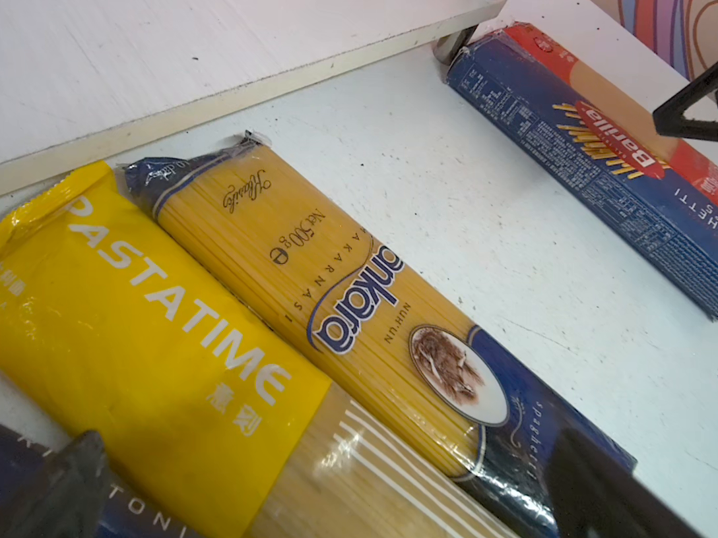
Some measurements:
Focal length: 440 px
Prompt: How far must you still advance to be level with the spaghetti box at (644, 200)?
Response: About 23.1 cm.

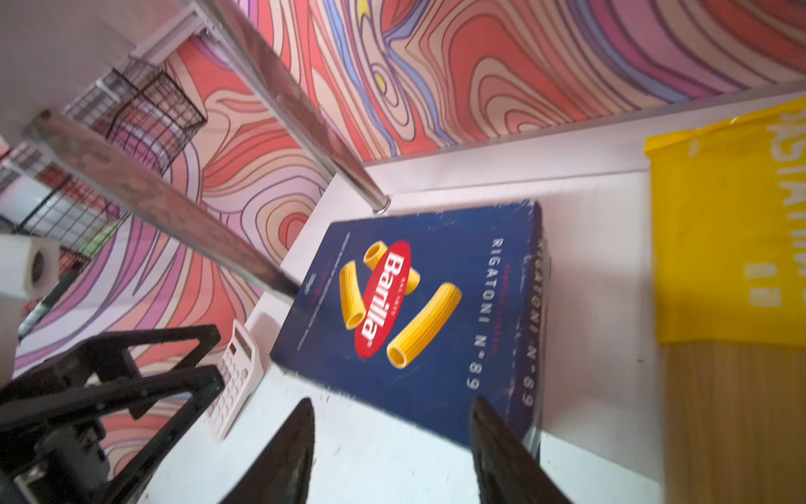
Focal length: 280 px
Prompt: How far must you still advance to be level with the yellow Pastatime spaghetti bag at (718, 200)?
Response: About 9.1 cm.

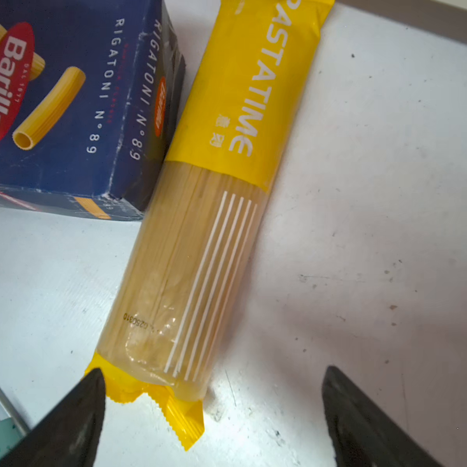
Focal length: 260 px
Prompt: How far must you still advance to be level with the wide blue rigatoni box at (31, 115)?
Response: About 12.2 cm.

